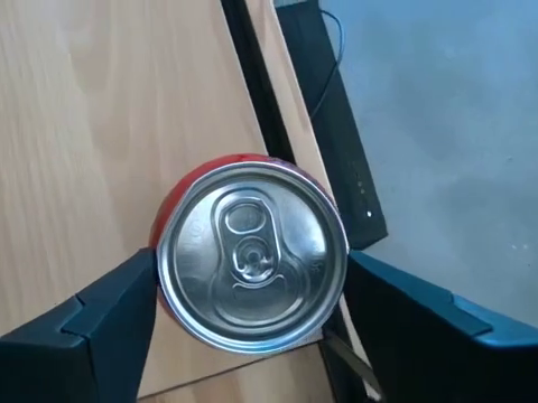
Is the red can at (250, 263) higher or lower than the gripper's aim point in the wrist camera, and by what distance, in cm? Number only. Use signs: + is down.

-0.5

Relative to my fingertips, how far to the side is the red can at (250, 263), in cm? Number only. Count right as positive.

-0.3

